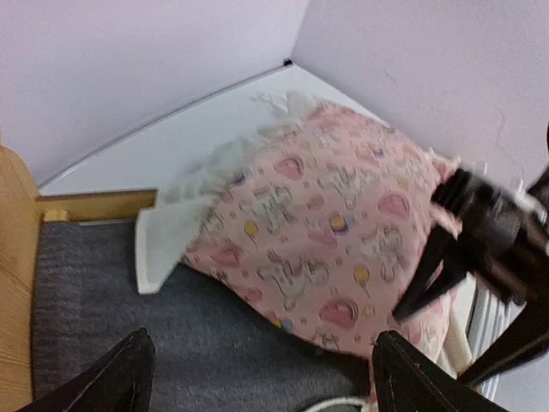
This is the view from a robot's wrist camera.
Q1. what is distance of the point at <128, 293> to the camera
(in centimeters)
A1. around 27.7 centimeters

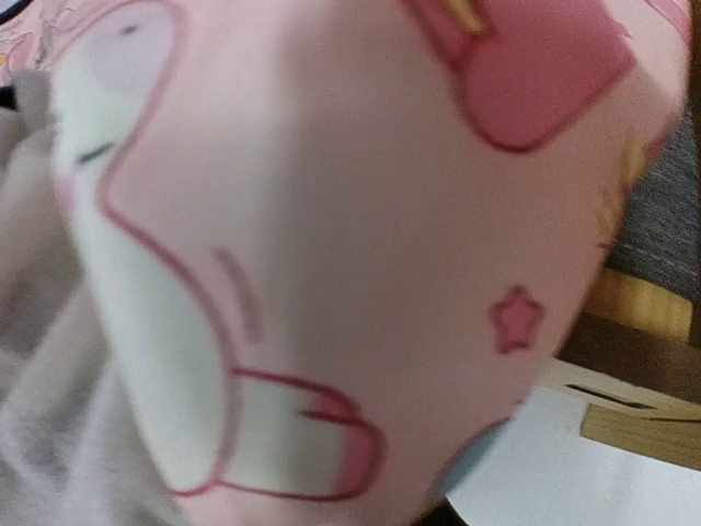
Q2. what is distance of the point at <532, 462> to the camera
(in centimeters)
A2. around 12.5 centimeters

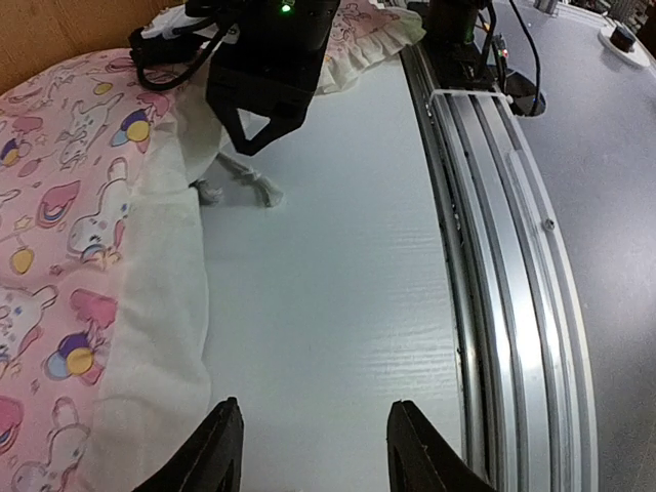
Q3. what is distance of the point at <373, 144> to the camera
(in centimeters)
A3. around 33.0 centimeters

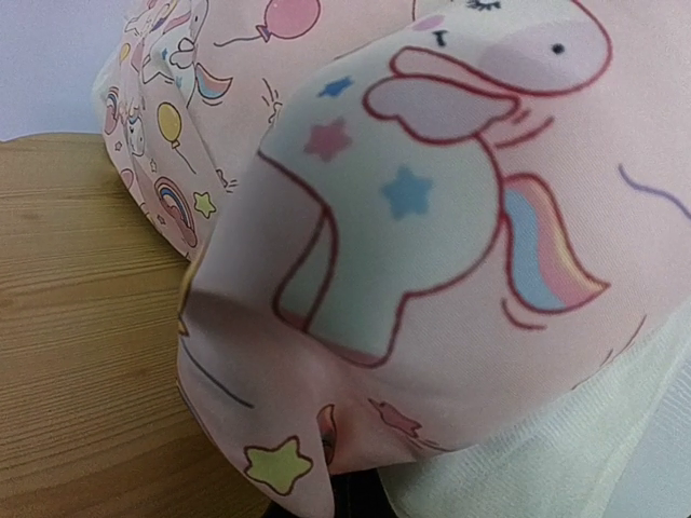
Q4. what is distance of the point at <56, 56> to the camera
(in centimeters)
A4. around 32.0 centimeters

